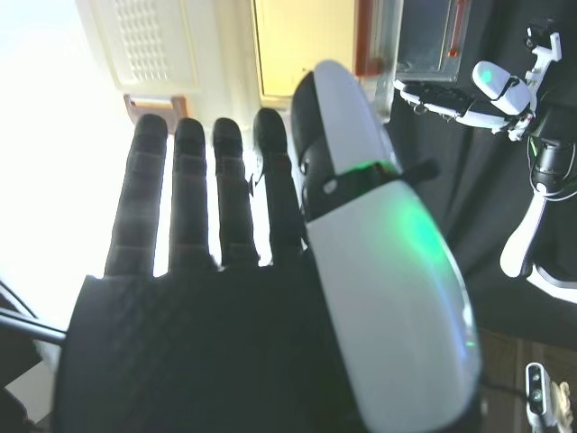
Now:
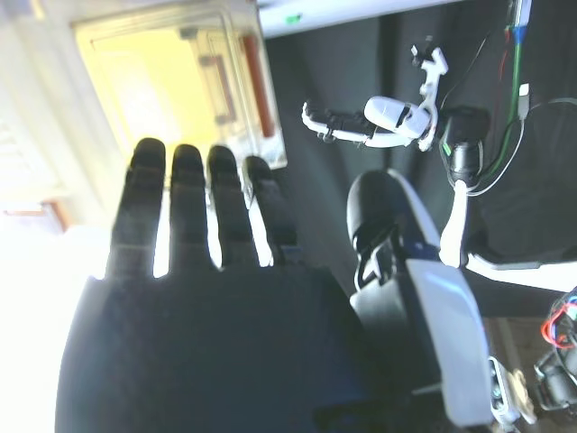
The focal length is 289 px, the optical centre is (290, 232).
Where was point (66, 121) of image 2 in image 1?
[221, 17]
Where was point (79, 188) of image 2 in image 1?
[213, 87]
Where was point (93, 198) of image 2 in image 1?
[223, 98]
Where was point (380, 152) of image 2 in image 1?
[457, 143]
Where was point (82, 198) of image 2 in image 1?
[212, 97]
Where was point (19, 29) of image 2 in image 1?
out of view
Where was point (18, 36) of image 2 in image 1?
out of view
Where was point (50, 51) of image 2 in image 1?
out of view
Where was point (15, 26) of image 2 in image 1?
out of view
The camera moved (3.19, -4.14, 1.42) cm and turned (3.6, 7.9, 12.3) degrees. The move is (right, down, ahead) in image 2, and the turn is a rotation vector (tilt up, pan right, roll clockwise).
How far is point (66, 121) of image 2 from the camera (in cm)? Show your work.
Match in image 1: (221, 17)
Lens distortion: too large to triangulate
Depth by eye ≈ 14.3 cm
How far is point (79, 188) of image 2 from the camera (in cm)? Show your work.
Match in image 1: (213, 87)
Lens distortion: too large to triangulate
Depth by eye ≈ 16.4 cm
